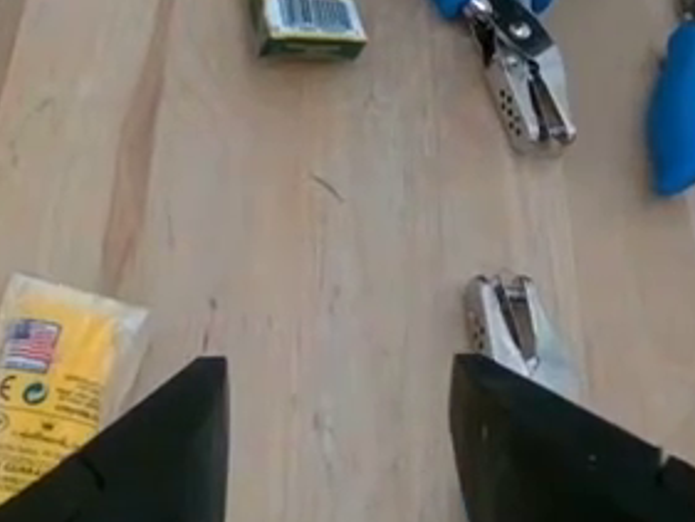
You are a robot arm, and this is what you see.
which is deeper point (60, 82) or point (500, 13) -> Point (500, 13)
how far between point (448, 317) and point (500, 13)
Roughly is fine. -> 116 mm
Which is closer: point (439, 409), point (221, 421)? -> Point (221, 421)
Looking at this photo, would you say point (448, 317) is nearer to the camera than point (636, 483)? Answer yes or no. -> No
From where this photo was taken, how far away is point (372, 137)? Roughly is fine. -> 266 mm
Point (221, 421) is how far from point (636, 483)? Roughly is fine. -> 42 mm
